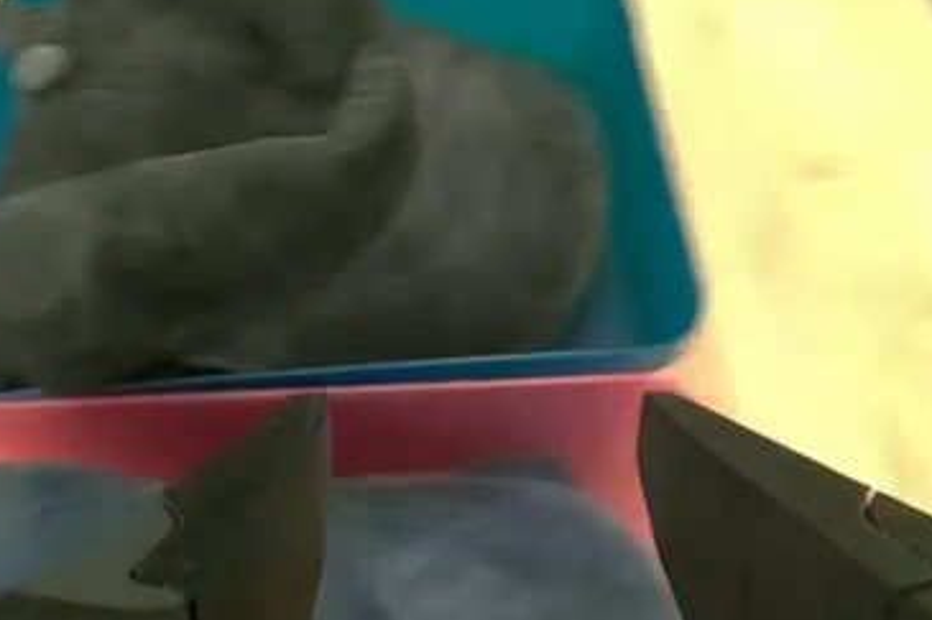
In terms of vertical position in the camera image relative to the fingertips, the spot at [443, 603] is further down.
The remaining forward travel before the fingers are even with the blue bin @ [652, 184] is 18.2 centimeters.
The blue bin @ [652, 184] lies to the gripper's right.
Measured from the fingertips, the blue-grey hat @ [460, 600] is 12.4 centimeters away.
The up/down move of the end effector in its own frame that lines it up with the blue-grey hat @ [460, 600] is 9.5 centimeters down.
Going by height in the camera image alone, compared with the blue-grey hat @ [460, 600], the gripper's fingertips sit higher.
